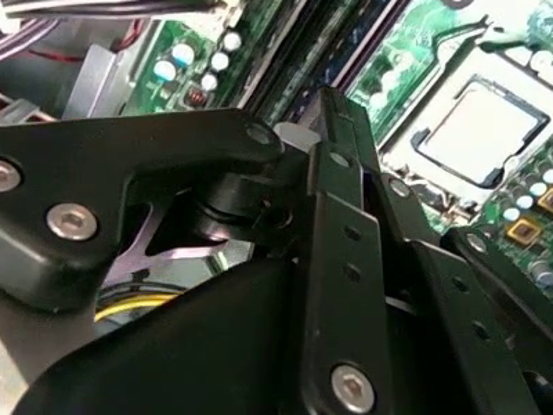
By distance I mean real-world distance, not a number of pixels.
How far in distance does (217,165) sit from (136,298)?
0.421ft

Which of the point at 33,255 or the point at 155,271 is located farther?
the point at 155,271

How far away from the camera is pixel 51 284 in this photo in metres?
0.071

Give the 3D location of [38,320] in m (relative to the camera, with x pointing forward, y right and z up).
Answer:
(0.074, -0.031, -0.015)

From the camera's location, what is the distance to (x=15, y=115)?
0.194 metres

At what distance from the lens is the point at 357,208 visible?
0.361ft

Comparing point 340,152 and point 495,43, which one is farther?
point 495,43

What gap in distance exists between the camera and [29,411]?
2.27 inches

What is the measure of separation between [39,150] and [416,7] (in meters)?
0.138

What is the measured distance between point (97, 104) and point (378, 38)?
115 mm

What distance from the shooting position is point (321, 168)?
0.381 feet

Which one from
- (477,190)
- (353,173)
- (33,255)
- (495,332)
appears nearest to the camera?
(33,255)

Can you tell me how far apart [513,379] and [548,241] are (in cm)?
17.1

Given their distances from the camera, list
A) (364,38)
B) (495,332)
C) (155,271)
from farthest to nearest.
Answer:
1. (155,271)
2. (364,38)
3. (495,332)

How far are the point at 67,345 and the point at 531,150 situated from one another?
0.180 m

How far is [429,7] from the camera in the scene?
177mm

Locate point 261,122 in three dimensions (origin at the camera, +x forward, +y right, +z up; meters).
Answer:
(0.123, -0.003, 0.019)

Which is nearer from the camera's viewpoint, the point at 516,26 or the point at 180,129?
the point at 180,129

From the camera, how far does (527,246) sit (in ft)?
0.763

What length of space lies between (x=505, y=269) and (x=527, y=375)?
23 mm

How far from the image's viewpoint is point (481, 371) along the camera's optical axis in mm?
79

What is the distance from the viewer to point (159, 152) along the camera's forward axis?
0.097m

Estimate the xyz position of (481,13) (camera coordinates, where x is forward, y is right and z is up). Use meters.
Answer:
(0.177, 0.069, 0.065)
